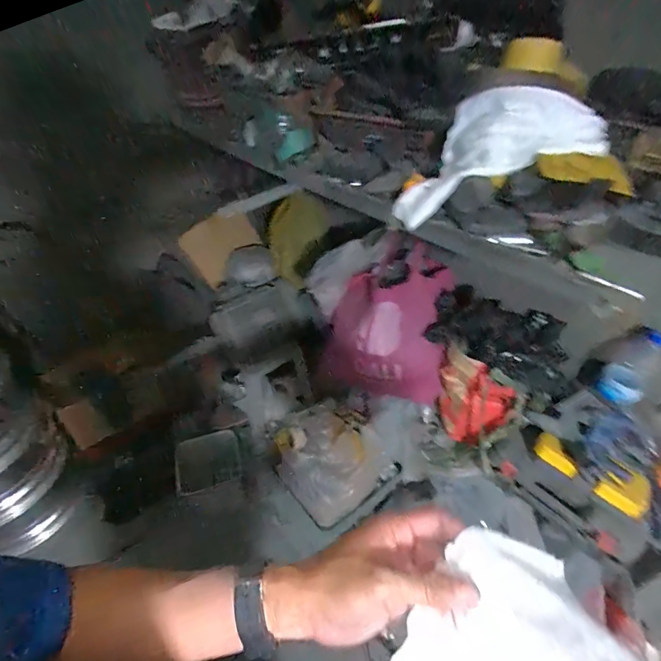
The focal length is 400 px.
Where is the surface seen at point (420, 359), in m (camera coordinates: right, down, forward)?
(0.216, 0.069, 0.947)

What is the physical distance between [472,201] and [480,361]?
0.410 meters

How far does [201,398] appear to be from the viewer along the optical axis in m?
1.336

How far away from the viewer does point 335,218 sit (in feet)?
3.918

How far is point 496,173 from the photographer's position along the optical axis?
0.527 m

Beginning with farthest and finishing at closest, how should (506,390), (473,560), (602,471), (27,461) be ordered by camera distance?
(27,461), (506,390), (602,471), (473,560)

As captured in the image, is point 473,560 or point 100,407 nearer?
point 473,560

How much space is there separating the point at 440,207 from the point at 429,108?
32.2cm

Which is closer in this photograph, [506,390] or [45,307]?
[506,390]

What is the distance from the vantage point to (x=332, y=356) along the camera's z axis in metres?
1.262

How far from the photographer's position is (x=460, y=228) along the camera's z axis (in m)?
0.551

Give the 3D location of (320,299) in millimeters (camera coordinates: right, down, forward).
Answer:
(-25, -80, 1025)

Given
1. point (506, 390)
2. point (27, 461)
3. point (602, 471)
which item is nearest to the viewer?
point (602, 471)

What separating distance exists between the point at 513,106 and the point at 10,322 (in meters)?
1.453

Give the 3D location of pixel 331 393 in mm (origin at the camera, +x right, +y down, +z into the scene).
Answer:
(3, 207, 1298)

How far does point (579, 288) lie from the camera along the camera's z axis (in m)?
0.466

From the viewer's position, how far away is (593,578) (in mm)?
924

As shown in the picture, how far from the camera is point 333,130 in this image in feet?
2.612

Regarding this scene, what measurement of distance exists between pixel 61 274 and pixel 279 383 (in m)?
0.730

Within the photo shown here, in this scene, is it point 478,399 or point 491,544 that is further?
point 478,399

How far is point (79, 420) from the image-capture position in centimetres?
127.4

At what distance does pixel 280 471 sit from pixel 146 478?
1.538 feet

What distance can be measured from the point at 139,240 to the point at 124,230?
0.204 ft
